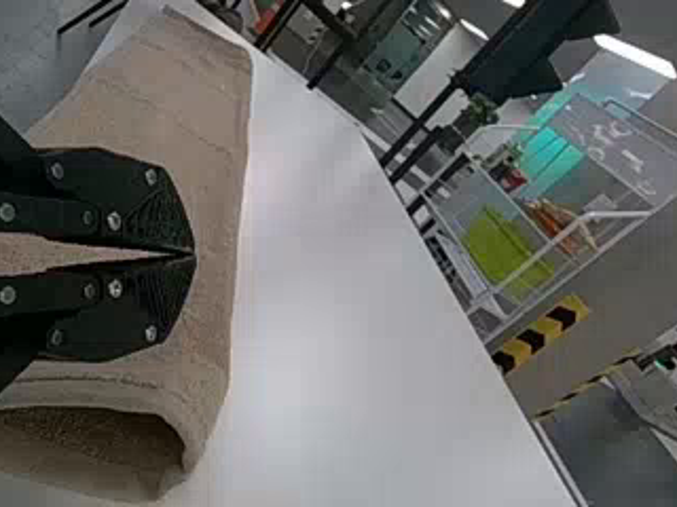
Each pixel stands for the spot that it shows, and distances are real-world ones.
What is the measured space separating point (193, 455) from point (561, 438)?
3500 mm

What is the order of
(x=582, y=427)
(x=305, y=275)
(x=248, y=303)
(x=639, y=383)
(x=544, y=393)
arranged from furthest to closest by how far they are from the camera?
(x=639, y=383), (x=582, y=427), (x=544, y=393), (x=305, y=275), (x=248, y=303)

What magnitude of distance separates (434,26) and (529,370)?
365.70 inches

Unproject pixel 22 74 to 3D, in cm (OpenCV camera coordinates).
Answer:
(-123.4, -69.8, 180.5)

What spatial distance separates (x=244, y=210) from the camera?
18.39 inches

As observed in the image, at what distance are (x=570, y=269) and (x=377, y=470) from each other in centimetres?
169.4

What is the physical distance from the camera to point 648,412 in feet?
18.496

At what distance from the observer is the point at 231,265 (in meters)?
0.349

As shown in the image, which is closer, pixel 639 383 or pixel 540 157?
pixel 540 157

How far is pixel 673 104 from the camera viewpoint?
7.248 ft

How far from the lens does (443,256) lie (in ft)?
8.380

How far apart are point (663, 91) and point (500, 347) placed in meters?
1.554

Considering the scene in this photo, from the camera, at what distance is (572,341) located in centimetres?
236.5

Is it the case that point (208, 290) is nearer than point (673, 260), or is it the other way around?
point (208, 290)

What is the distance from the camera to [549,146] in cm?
236.0

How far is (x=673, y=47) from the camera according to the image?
415.1cm

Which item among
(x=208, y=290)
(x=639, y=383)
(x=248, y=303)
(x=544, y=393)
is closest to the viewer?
(x=208, y=290)

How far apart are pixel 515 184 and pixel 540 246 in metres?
0.429

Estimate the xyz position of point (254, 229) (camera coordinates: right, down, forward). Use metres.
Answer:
(-0.082, -0.024, 0.453)

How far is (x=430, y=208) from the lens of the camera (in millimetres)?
2318

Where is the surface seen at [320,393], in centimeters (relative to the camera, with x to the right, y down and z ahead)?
(-1.3, 10.6, 34.6)

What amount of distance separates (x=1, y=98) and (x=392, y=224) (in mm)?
1610
